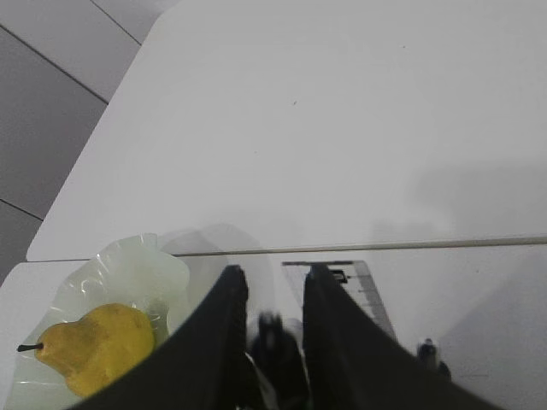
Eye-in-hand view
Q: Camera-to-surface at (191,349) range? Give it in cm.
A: 7.6
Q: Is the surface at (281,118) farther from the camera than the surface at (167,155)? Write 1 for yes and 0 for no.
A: 0
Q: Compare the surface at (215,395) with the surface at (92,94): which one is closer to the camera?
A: surface at (215,395)
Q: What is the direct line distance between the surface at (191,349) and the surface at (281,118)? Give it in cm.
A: 38.1
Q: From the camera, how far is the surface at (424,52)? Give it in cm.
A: 36.0
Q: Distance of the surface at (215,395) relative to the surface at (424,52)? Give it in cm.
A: 35.7
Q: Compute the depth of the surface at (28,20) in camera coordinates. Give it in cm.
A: 113.4
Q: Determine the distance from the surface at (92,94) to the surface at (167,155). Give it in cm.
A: 94.5
